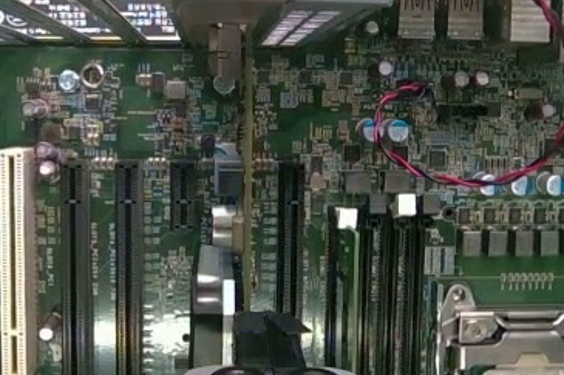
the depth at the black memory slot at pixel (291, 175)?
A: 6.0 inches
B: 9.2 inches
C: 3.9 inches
B
